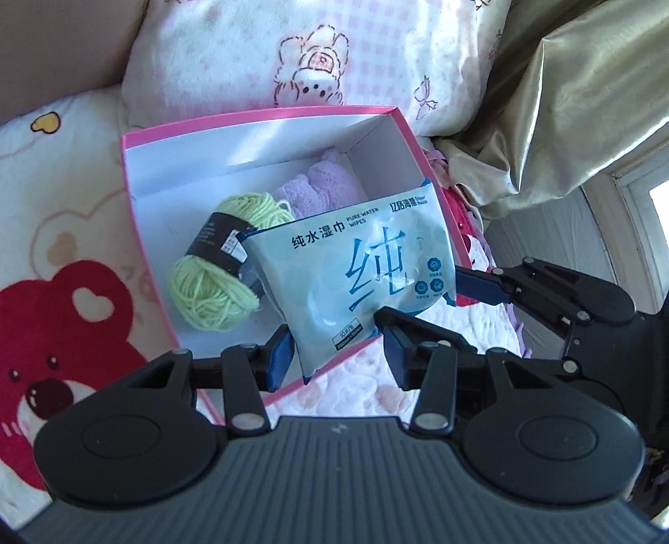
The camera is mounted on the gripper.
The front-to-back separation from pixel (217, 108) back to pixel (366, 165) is 5 inches.
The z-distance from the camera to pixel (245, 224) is 9 inches.
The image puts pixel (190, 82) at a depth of 9 inches.
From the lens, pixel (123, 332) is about 9 inches away.
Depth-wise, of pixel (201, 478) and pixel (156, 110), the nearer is pixel (201, 478).
